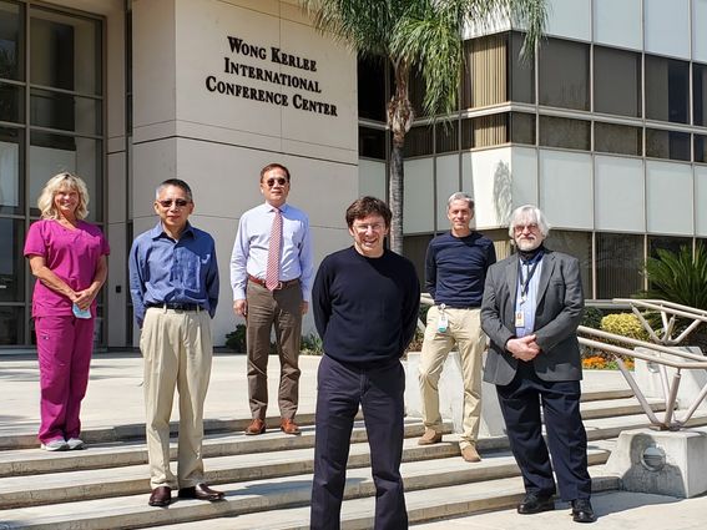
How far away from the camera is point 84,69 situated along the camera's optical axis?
73.6 feet

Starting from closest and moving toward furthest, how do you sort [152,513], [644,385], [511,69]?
[152,513] < [644,385] < [511,69]

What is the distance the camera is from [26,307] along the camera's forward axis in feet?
68.3

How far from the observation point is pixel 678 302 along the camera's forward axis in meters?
18.8

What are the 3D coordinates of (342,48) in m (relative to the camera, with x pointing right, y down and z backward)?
(-0.25, -4.79, -23.75)

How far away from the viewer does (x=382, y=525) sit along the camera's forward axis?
560cm

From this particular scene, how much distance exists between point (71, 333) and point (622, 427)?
578cm

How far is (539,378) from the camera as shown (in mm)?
7398

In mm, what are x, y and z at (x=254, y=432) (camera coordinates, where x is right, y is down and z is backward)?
(-774, 1312, -8445)

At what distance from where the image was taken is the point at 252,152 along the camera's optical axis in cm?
2167

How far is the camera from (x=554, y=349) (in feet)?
24.1

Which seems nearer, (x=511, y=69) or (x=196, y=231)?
(x=196, y=231)

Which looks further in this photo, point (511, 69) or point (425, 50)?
point (511, 69)

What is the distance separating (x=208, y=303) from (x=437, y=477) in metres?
2.41

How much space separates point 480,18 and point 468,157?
3.81 metres

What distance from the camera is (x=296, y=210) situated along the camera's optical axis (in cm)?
850

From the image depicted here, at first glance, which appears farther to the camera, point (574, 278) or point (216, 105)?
point (216, 105)

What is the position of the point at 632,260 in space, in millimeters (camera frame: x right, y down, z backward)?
(6353, -114, -24560)

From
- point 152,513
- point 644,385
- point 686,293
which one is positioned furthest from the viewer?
point 686,293

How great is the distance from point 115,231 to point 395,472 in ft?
56.9

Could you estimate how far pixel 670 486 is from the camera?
826cm

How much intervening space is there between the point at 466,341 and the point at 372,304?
2.95m

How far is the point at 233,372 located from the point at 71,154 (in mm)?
9187
